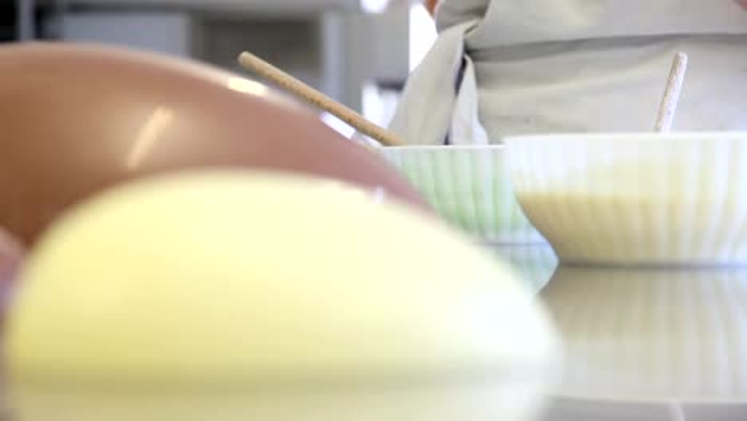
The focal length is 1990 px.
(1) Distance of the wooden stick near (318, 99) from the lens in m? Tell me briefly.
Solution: Around 1.88 meters.
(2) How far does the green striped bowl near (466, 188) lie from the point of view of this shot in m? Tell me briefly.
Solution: Around 1.96 meters.
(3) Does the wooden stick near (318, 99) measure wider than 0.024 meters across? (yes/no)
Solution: no
